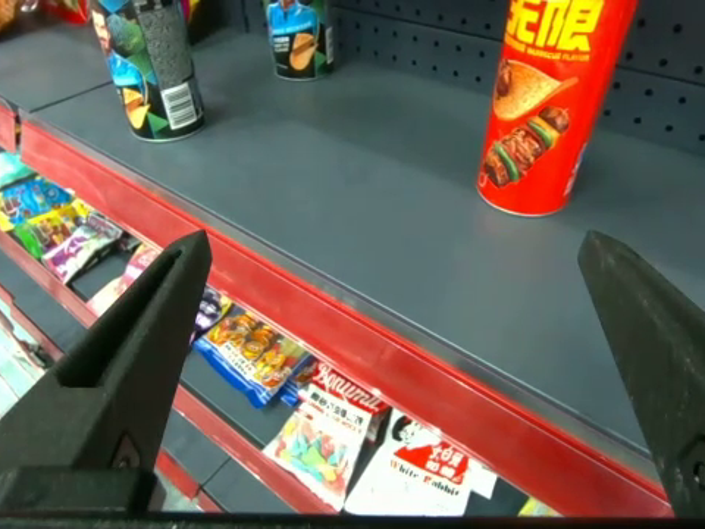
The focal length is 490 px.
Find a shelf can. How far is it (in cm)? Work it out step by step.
Position in the image: (313, 31)
Endpoints: (270, 42), (333, 33)
Apparent size = √((333 - 270)² + (42 - 33)²) = 64 px
True size ≈ 6.3 cm
Depth = focal length × true size / apparent size = 490 × 6.3 / 64 = 48.2 cm
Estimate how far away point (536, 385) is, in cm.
24.0
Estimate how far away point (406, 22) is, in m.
0.500
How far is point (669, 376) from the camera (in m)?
0.093
